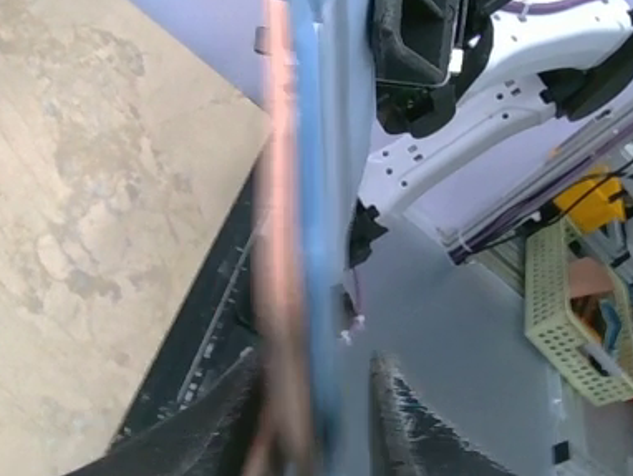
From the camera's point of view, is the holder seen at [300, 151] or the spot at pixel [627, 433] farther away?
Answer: The spot at pixel [627, 433].
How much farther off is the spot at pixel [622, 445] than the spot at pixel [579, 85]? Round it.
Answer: ~237 centimeters.
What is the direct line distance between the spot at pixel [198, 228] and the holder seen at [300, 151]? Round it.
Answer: ~58 centimeters.
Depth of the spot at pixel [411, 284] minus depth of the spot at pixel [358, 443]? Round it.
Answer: ~22 centimeters.
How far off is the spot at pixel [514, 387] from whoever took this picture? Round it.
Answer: ~89 centimeters.
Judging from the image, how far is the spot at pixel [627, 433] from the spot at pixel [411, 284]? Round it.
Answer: ~270 centimeters.
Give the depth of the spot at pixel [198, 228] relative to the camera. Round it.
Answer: ~68 centimeters.
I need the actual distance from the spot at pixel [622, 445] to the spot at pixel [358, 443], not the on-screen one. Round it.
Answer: ~276 centimeters.
